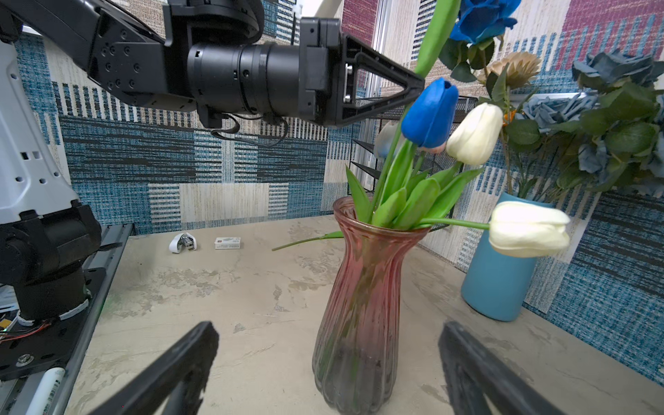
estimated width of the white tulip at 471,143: 3.0 cm
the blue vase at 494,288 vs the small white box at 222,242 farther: the small white box
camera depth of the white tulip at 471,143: 18.1 cm
